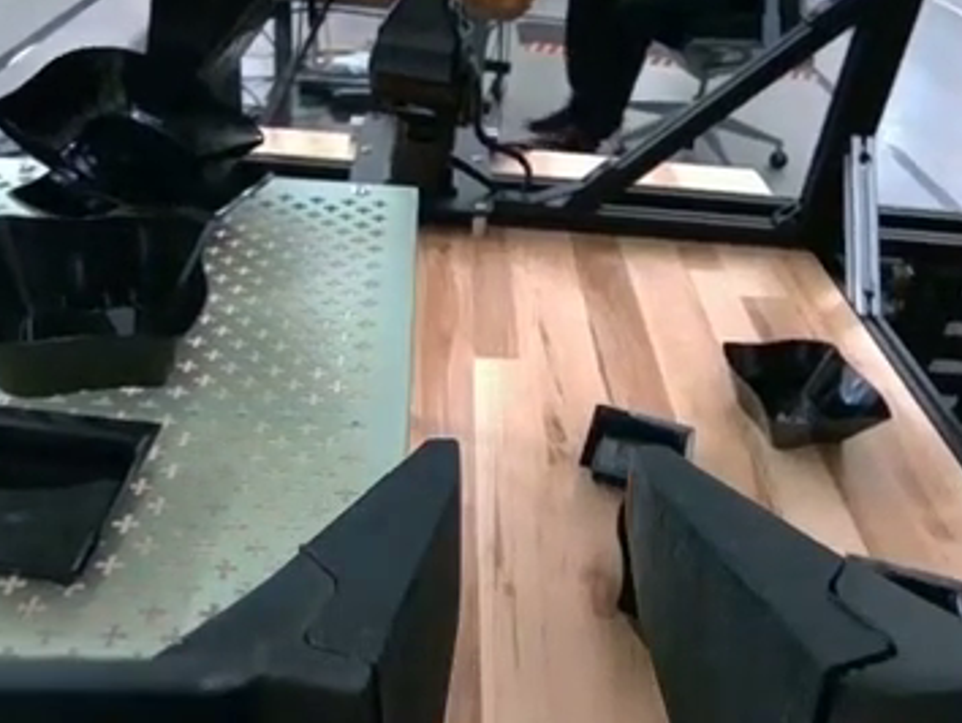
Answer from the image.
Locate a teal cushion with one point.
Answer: can't see any teal cushion
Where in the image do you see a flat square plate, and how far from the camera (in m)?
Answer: <6, 487>, 0.26m
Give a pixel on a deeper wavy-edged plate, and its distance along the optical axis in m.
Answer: <66, 294>, 0.34m
